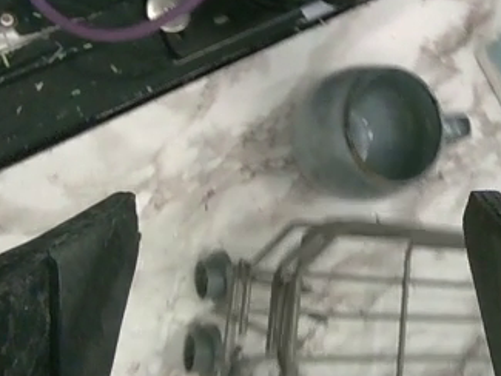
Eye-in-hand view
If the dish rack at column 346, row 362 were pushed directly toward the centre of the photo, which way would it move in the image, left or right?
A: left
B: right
A: left
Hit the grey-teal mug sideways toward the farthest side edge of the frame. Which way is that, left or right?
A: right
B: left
B: left
